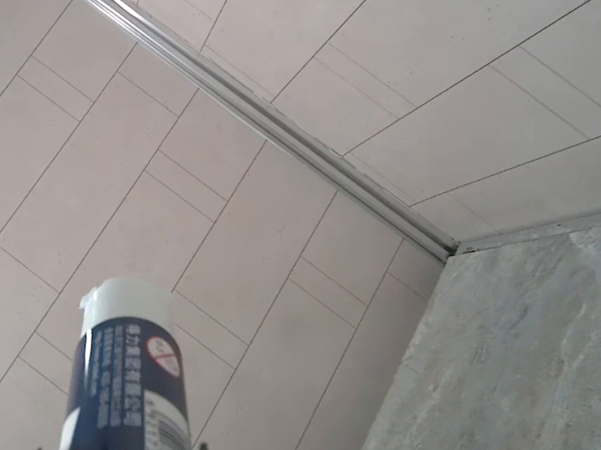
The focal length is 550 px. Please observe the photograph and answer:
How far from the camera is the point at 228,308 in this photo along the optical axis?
2.671ft

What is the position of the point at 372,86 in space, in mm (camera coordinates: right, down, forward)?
(79, -162, 729)

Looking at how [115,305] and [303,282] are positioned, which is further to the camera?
[303,282]

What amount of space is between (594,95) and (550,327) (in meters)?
0.216

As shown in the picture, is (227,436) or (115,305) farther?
(227,436)

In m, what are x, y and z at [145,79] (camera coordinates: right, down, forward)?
(-0.244, -0.212, 0.820)

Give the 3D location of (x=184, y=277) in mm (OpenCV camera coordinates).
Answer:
(-174, 75, 796)

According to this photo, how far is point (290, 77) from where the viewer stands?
785mm

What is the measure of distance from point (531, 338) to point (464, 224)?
0.819 feet

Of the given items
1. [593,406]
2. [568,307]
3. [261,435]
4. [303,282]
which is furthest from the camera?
[303,282]

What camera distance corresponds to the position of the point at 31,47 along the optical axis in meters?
0.756

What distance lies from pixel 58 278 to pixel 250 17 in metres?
0.429

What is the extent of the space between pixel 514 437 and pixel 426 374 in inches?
6.62

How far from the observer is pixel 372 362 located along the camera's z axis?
883mm

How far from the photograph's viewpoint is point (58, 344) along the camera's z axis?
2.333 ft

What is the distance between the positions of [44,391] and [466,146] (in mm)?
614

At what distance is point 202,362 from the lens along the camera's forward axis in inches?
30.97

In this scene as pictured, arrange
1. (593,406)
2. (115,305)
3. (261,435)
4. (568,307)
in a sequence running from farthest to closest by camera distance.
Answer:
(261,435)
(568,307)
(593,406)
(115,305)

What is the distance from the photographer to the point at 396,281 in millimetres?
921

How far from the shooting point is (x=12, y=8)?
752 millimetres

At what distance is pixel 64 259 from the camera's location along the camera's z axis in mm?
731

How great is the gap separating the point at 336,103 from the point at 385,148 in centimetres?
9.3

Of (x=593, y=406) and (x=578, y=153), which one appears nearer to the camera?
(x=593, y=406)
